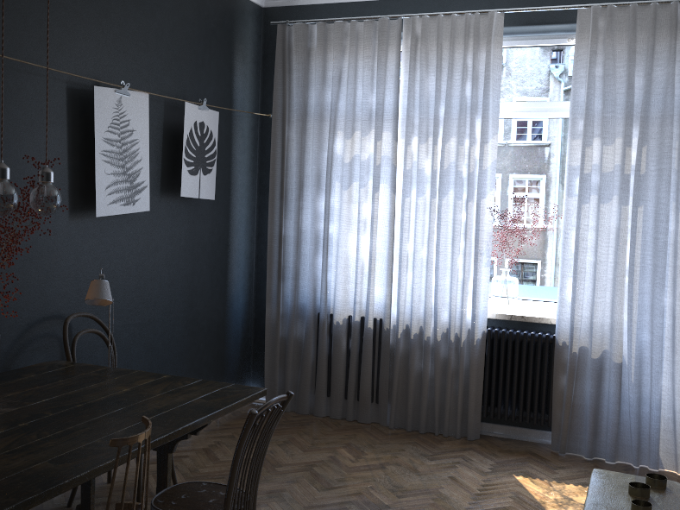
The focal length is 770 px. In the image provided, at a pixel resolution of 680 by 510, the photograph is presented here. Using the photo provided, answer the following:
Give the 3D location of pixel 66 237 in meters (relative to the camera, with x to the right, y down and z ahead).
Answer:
(-1.38, -0.09, 3.84)

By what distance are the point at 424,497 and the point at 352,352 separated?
1.50 metres

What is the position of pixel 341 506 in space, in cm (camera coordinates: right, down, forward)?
(1, 126, 383)

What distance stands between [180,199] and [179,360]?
1024 mm

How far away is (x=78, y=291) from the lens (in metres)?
3.94

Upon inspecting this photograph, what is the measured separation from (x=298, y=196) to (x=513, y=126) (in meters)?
1.56

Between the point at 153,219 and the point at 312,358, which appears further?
the point at 312,358

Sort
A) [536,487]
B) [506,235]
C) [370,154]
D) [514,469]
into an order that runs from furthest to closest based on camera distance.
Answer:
[370,154] → [506,235] → [514,469] → [536,487]

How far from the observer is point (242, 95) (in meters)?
5.46

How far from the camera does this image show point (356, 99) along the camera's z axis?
17.3ft

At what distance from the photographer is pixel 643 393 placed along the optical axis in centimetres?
466

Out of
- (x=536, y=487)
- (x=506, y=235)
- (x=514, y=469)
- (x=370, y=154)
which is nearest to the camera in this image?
(x=536, y=487)

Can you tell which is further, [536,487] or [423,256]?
[423,256]

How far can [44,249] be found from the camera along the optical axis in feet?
12.1

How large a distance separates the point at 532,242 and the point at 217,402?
298cm

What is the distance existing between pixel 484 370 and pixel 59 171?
299cm

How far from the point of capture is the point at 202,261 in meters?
5.07

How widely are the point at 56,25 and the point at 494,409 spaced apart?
349cm

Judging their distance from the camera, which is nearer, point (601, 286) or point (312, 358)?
point (601, 286)

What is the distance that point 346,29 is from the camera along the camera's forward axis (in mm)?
5273

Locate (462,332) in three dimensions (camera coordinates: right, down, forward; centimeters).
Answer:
(80, 51, 500)

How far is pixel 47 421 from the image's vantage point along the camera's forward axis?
2621mm

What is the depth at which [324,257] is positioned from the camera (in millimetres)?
5370
